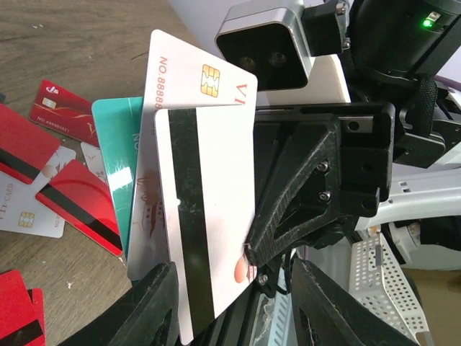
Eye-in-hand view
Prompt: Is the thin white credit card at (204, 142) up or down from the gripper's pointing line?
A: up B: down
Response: A

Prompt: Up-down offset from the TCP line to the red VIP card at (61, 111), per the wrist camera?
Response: Up 14 mm.

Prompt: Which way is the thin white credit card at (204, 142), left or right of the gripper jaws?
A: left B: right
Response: A

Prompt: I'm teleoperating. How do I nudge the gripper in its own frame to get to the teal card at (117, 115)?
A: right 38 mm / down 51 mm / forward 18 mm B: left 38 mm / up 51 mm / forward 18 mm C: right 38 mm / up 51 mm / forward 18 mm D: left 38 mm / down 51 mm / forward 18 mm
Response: B

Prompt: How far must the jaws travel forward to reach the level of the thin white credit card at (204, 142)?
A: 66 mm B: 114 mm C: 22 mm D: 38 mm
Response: C

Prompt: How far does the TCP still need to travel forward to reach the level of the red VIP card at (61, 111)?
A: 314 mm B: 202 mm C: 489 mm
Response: B

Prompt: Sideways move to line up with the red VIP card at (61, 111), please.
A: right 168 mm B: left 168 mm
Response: B

